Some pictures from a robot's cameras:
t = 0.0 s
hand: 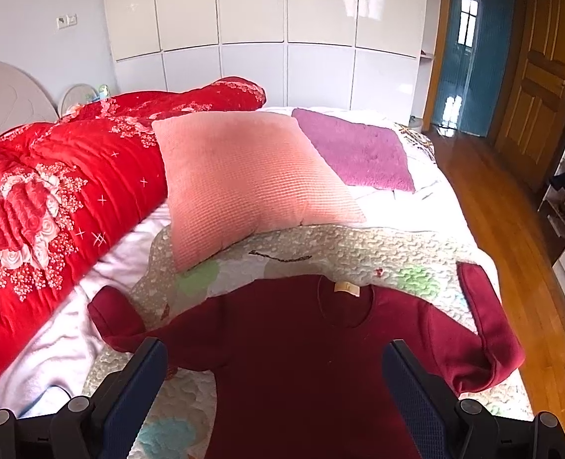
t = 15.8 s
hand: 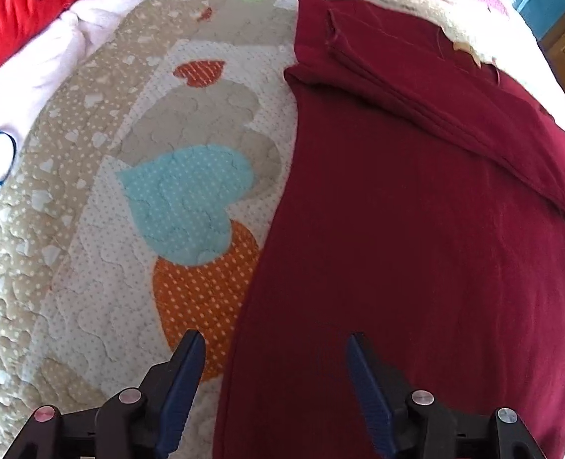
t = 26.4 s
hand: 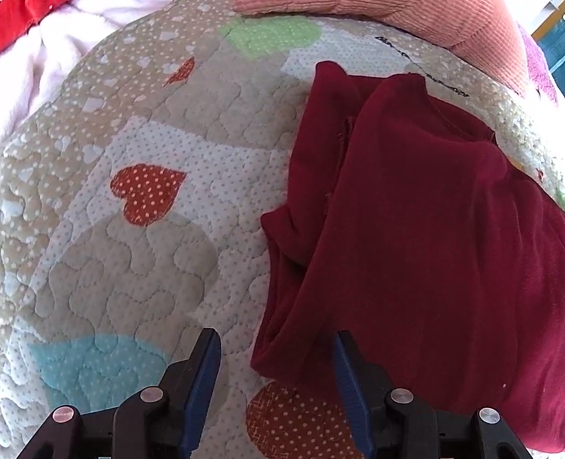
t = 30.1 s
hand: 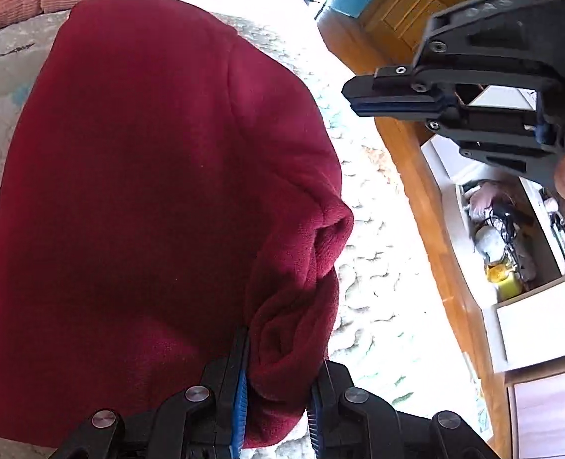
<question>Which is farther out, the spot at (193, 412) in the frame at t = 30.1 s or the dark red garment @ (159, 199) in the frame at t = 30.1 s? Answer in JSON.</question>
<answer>{"result": "dark red garment @ (159, 199) in the frame at t = 30.1 s"}</answer>
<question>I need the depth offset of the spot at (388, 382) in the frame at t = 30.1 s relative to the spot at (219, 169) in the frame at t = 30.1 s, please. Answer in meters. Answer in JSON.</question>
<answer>{"result_m": 0.054}</answer>
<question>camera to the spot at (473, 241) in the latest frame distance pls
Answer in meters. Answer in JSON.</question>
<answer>{"result_m": 1.156}</answer>
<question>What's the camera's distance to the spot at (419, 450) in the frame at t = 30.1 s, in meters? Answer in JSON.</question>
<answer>{"result_m": 0.058}</answer>
